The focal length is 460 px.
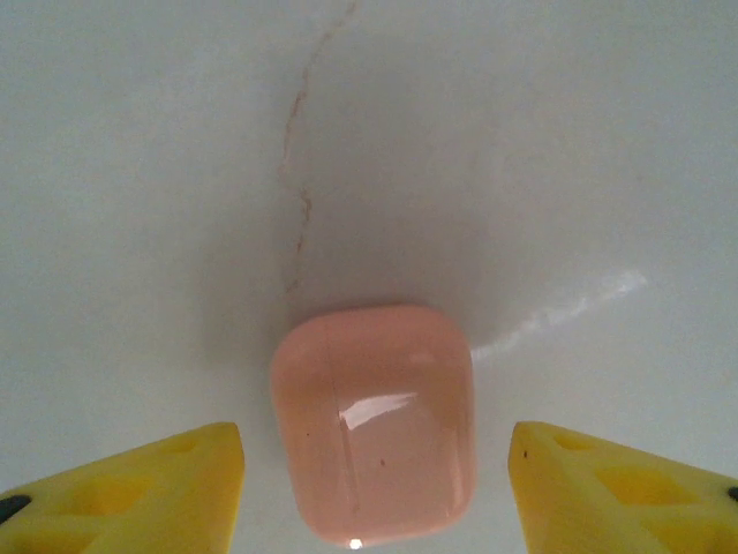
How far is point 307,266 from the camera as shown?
0.103 meters

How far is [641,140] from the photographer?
0.098 meters

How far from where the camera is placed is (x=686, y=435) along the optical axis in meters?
0.127

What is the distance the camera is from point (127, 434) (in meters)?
0.115

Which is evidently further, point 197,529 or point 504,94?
point 504,94

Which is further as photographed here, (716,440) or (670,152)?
(716,440)

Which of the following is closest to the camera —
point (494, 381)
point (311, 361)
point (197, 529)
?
point (197, 529)

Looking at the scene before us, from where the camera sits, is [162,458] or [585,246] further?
[585,246]

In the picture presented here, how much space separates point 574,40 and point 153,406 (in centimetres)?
12.6

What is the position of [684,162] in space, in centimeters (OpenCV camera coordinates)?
(7.0, -2.5, 10.0)

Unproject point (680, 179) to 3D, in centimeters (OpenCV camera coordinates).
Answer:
(7.0, -2.2, 10.1)

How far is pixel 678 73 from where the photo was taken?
0.307ft

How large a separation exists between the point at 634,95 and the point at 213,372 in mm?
113

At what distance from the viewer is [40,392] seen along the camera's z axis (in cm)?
11.0

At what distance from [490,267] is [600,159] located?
33 millimetres

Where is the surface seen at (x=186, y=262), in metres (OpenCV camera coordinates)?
(-0.041, -0.003, 0.101)

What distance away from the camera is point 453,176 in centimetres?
9.8

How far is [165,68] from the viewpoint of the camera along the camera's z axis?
87mm

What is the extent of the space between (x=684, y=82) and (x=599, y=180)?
0.083 ft

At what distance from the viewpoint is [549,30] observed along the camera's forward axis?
0.292 feet

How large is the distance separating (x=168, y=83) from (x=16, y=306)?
0.062m

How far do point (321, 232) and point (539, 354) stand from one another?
63mm

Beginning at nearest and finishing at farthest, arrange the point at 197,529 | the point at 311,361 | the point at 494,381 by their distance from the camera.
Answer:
the point at 197,529 → the point at 311,361 → the point at 494,381
